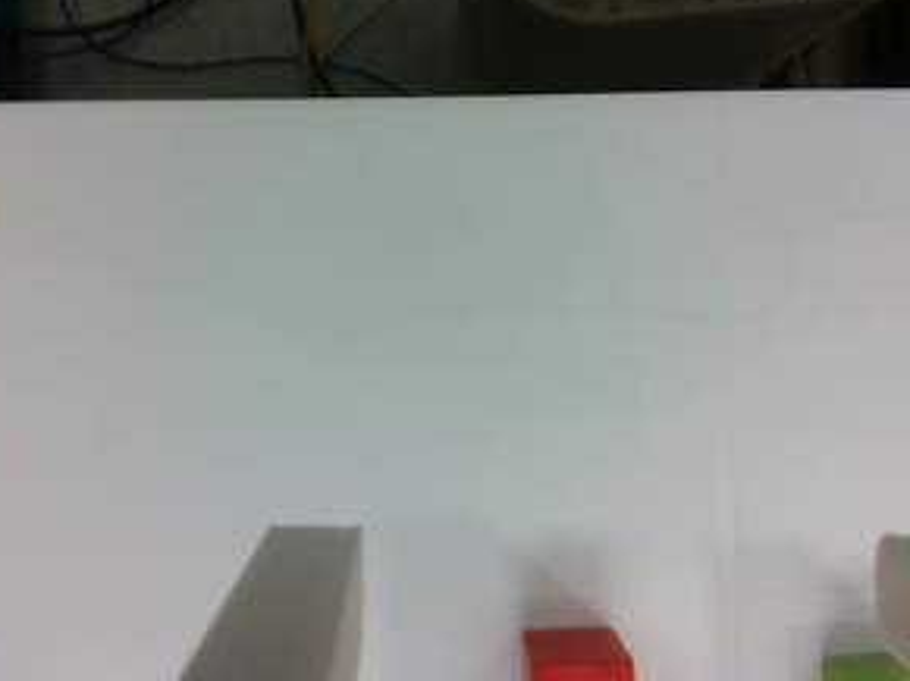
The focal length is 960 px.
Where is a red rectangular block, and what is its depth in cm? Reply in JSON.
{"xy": [578, 654], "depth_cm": 27.1}
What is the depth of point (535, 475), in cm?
29.2
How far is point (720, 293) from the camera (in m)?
0.292
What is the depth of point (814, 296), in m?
0.292
